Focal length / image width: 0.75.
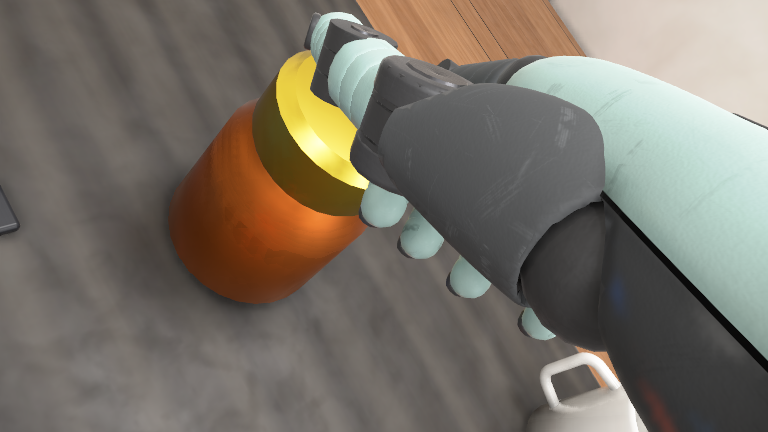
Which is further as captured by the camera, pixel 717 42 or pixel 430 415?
pixel 717 42

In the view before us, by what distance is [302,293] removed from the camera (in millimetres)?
413

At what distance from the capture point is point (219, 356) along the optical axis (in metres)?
0.357

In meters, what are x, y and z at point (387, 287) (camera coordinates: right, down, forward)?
(0.003, 0.057, 0.462)

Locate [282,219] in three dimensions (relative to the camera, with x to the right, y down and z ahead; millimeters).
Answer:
(-55, 2, 312)

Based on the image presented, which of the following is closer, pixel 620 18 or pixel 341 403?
pixel 341 403

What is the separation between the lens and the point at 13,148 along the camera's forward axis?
1.123ft

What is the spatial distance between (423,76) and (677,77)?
10.036ft

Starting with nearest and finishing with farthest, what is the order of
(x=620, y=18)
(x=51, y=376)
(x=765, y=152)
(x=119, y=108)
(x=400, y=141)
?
(x=765, y=152)
(x=400, y=141)
(x=51, y=376)
(x=119, y=108)
(x=620, y=18)

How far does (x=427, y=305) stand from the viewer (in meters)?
0.479

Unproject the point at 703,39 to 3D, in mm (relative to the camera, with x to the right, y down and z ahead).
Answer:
(1458, -806, 2640)

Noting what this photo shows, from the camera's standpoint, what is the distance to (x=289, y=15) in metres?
0.548

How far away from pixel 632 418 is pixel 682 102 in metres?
0.376

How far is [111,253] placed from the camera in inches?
13.68

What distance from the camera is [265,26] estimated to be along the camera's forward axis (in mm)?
521

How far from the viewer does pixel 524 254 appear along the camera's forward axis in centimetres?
7.9

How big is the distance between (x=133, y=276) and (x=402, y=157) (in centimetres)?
29.8

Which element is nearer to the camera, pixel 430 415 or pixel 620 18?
pixel 430 415

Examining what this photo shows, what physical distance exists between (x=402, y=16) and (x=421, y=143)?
215.5 centimetres

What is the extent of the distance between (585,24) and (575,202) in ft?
10.514

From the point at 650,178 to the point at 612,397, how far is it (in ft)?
1.322

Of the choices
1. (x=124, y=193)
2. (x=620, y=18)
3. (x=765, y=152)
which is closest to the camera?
(x=765, y=152)

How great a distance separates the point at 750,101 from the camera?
2590mm
